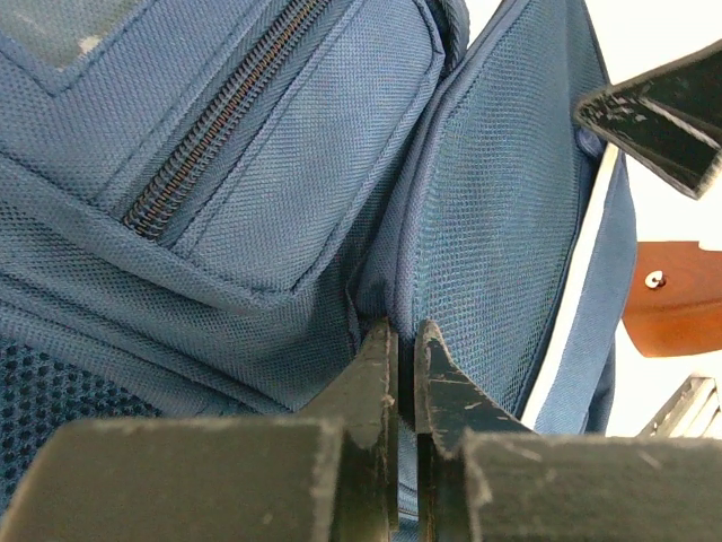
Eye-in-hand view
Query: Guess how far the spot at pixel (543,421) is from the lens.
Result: Its depth is about 18.3 centimetres.
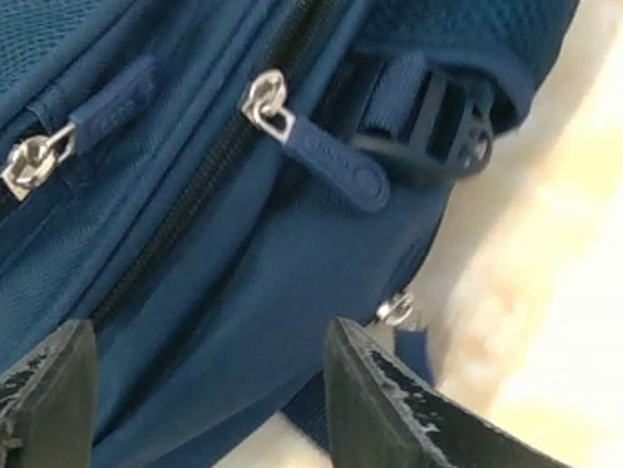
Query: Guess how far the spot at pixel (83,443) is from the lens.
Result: Its depth is about 12.8 centimetres.
